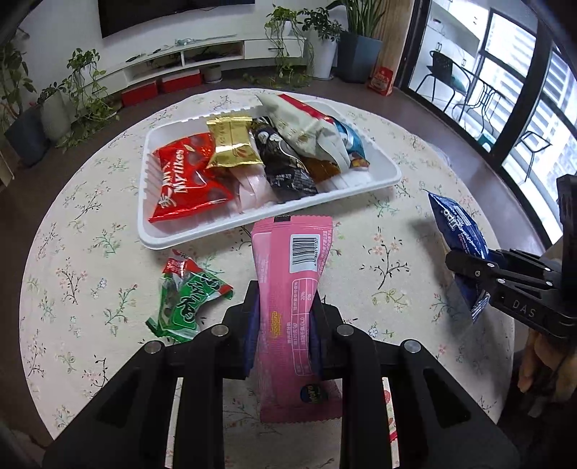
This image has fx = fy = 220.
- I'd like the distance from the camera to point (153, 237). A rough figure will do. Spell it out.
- Sixteen centimetres
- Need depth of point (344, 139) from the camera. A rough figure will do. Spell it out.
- Twenty-two centimetres
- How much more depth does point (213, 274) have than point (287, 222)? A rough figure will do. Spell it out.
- Five centimetres
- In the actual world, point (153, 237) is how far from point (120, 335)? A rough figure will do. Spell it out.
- Nine centimetres
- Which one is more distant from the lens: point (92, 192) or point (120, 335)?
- Point (92, 192)
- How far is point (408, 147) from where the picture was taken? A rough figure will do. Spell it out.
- Thirty-one centimetres
